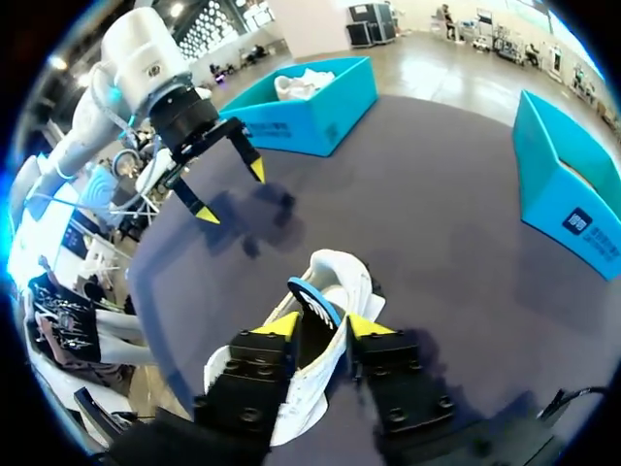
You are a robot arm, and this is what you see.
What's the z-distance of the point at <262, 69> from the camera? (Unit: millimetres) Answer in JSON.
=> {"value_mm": 3787}
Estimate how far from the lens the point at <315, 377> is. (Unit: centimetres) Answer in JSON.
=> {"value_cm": 15.2}
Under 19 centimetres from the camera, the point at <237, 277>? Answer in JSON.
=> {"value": false}
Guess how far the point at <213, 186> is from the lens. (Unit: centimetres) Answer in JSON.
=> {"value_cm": 51.1}
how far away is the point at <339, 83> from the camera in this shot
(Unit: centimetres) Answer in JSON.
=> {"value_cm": 33.3}
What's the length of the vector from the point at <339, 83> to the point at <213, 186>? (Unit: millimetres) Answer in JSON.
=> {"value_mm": 426}
